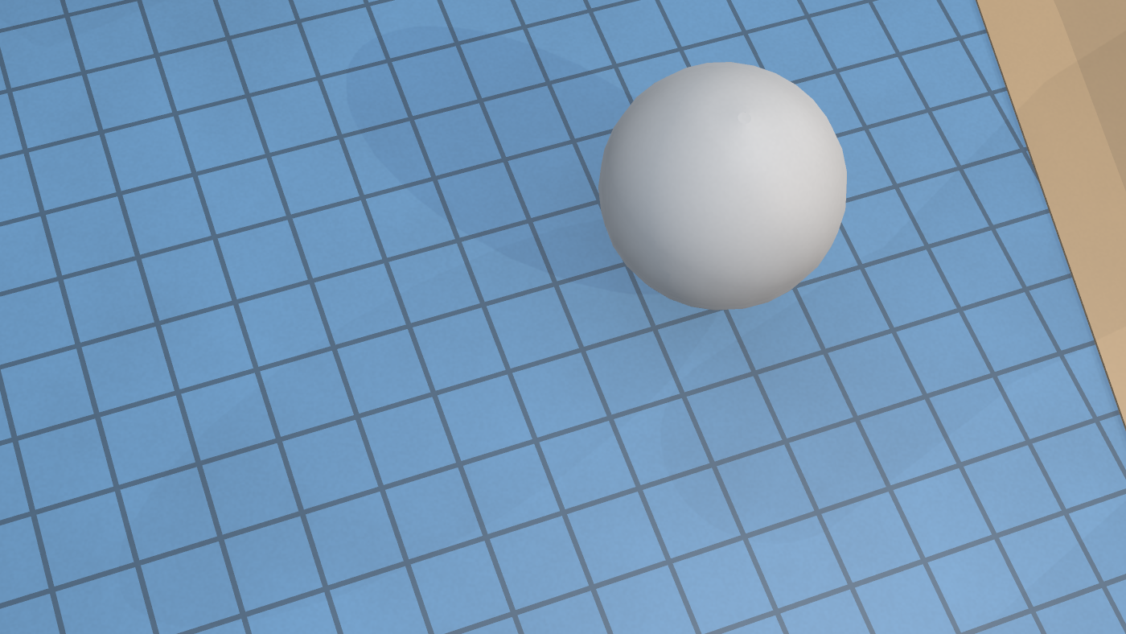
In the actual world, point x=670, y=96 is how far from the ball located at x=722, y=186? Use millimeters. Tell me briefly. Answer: ~20 millimeters
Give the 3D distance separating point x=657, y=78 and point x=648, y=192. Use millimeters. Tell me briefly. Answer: roughly 61 millimeters
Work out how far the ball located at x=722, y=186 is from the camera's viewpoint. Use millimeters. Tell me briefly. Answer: Around 286 millimeters.
